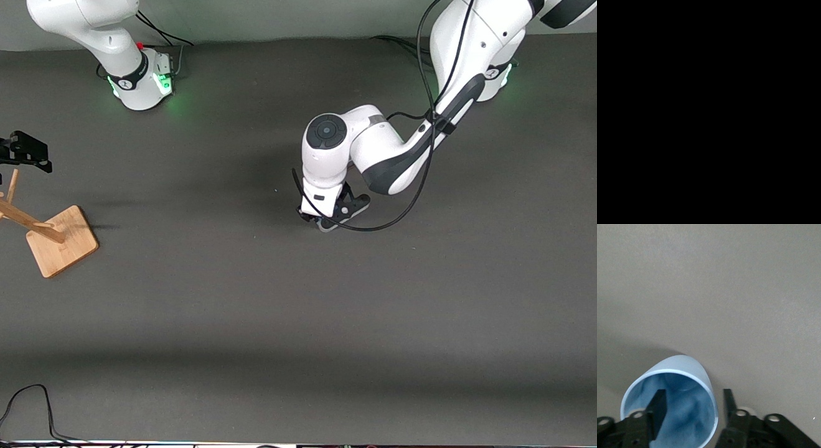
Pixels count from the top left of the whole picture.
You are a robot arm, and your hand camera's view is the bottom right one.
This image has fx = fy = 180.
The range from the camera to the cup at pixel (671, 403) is 20.3 cm.
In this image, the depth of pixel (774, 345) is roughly 24.7 cm.
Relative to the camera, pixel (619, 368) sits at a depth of 24.2 cm.
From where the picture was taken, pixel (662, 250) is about 22.9 cm away.
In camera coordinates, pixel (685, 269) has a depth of 23.3 cm.
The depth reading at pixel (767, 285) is 23.9 cm.
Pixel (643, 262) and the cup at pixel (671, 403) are 17.8 cm apart.
